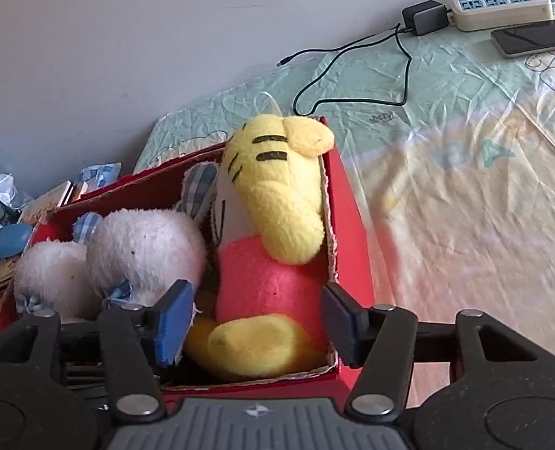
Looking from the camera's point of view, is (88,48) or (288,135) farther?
(88,48)

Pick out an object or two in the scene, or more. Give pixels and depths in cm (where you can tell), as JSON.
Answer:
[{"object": "box", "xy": [346, 219]}, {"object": "bed sheet", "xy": [527, 219], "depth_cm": 30.1}, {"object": "tiger", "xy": [275, 229], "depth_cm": 19.9}]

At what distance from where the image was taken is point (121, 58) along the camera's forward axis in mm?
660

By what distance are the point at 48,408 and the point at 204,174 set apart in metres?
0.237

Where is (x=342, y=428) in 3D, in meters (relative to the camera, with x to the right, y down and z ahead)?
(0.010, 0.031, 0.054)

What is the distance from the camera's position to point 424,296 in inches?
11.98

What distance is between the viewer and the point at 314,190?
22.6cm

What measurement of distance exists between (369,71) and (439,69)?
111mm

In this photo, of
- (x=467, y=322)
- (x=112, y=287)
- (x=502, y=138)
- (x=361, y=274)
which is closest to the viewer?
(x=467, y=322)

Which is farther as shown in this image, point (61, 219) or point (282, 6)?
point (282, 6)

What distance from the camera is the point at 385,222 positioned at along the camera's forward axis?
1.213 feet

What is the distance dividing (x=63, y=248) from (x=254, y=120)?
178 millimetres

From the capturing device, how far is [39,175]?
0.845 m

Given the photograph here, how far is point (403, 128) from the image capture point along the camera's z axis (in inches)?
17.60

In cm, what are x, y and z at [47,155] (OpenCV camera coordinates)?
(-53.2, -15.3, 80.9)

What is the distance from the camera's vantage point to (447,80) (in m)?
0.473

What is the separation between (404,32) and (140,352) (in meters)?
0.673

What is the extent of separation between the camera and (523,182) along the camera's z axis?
1.071 feet
